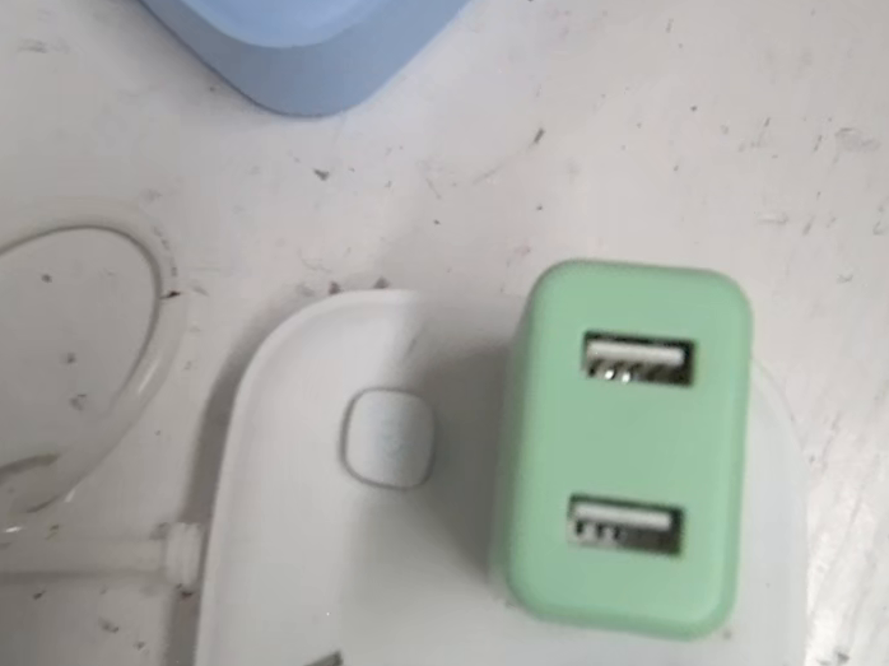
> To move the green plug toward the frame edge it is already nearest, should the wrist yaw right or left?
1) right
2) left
2)
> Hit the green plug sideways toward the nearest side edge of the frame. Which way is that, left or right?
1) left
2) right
2)
